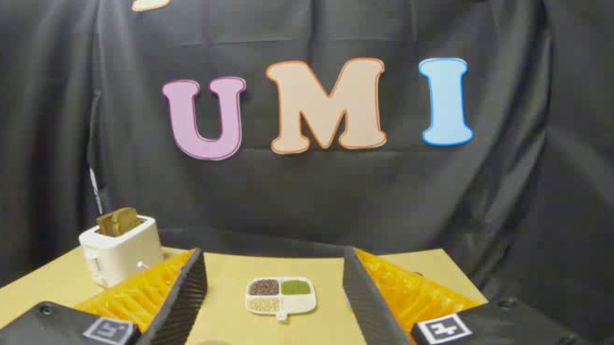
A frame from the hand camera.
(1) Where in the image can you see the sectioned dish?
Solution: (x=280, y=296)
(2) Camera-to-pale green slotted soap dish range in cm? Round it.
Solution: I can't spot any pale green slotted soap dish.
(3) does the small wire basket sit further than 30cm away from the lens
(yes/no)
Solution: I don't see any small wire basket in this image.
